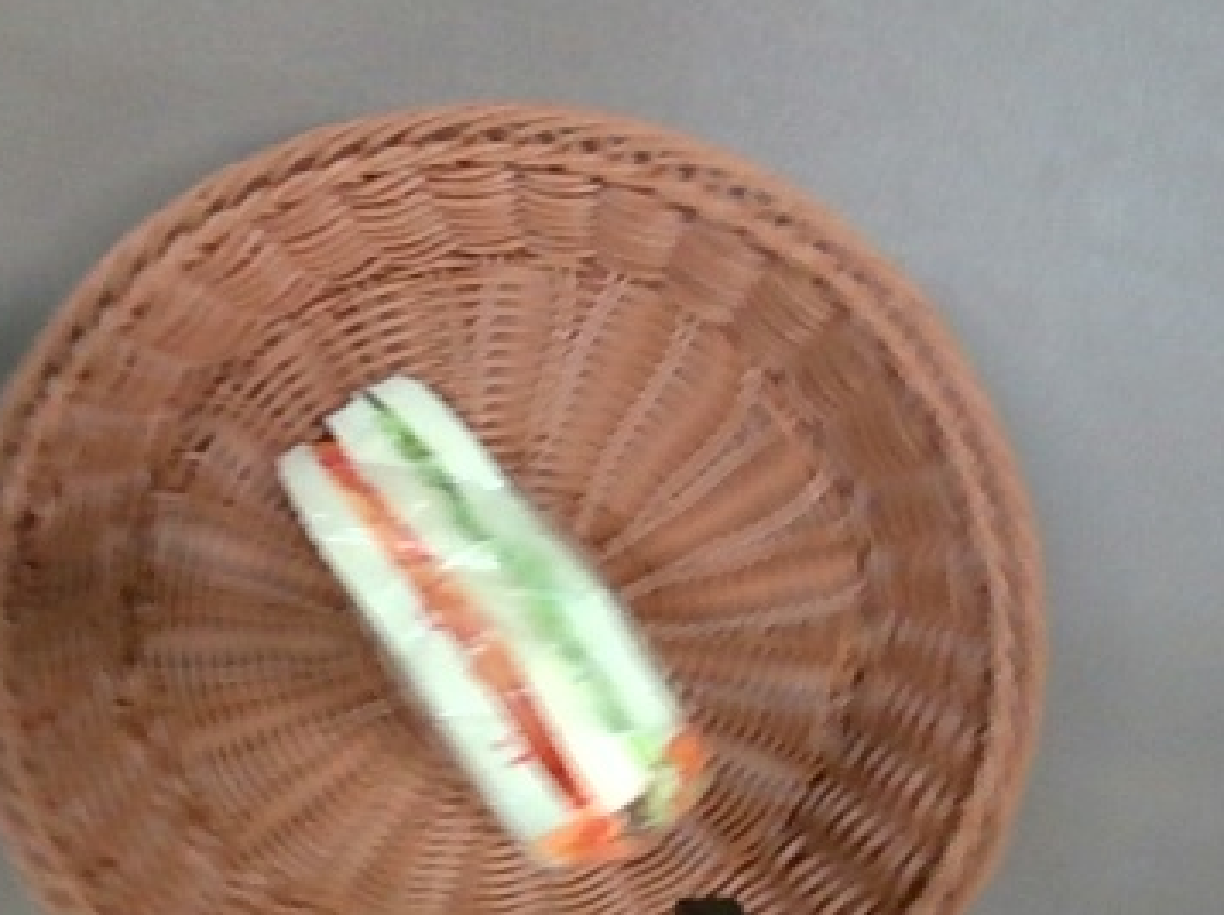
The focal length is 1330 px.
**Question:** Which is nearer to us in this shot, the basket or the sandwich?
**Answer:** the sandwich

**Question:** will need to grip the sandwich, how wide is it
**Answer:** 2.0 inches

